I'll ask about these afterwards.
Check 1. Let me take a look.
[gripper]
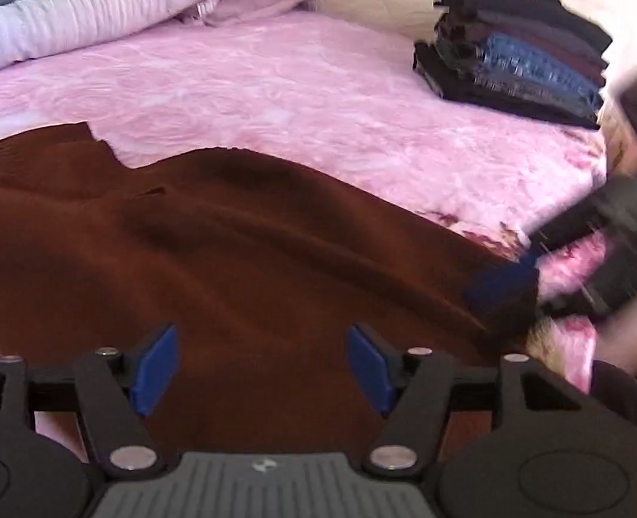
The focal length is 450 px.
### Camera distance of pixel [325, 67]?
The depth is 71.4 cm.

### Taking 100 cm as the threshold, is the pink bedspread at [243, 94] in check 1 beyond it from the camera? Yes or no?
No.

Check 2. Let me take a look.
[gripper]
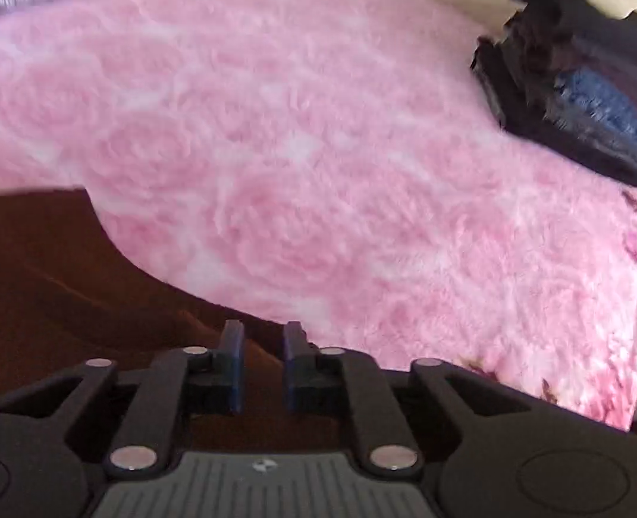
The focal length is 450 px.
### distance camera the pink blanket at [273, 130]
Looks like 40.4 cm.

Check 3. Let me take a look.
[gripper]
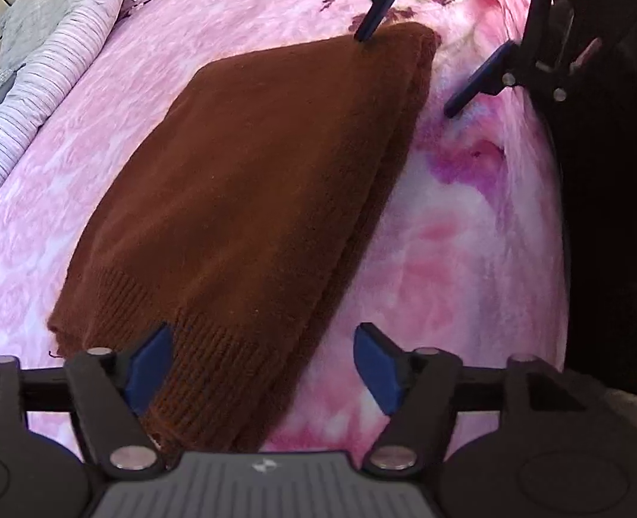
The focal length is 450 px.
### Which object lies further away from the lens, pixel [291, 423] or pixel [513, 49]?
Pixel [513, 49], it's more distant.

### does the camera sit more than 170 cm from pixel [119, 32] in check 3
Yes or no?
No.

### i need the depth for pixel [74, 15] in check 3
Depth: 75.1 cm.

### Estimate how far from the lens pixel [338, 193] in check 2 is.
It's 37.5 cm away.

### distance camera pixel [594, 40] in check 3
That's 17.0 cm.

